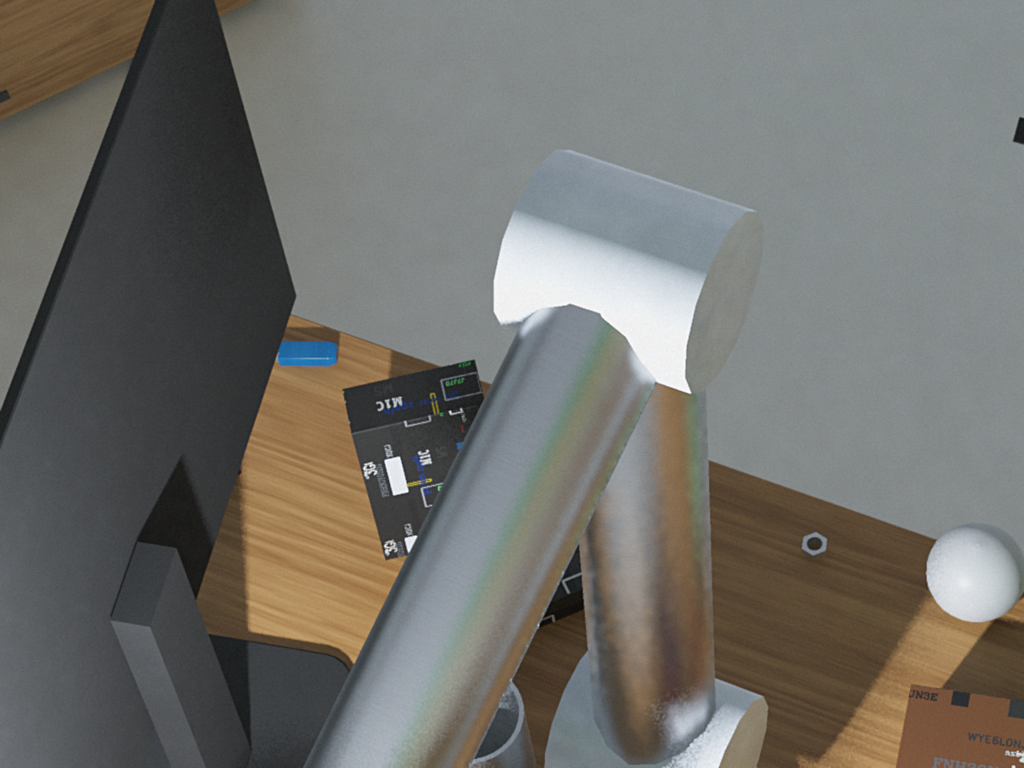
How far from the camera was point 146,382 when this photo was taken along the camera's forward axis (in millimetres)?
2037

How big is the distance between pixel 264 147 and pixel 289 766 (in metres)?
1.426

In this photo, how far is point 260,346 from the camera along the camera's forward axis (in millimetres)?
2255

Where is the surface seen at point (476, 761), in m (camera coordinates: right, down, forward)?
(-0.022, 0.237, 2.140)

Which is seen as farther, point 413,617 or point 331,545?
point 331,545

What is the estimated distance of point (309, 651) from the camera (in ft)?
7.602

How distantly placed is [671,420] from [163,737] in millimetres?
506

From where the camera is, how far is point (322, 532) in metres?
2.379

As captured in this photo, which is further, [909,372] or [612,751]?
[909,372]

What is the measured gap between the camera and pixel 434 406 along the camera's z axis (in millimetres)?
2228

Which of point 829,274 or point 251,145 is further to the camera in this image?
point 829,274

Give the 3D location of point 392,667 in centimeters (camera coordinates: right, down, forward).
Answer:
(-6.0, 14.2, 170.4)

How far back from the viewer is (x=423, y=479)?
7.496 ft

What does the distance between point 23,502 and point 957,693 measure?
0.656 meters

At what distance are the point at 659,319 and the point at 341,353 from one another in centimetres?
77.7

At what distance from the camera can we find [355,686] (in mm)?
1715

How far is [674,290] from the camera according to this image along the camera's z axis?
1.702m
